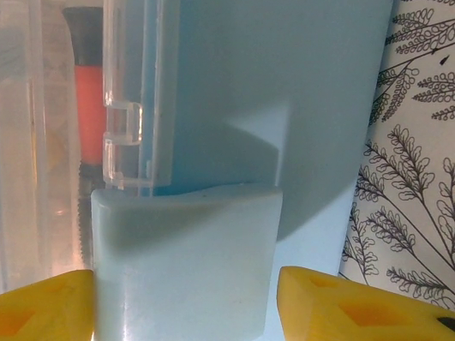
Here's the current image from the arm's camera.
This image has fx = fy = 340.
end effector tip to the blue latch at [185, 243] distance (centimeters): 1.9
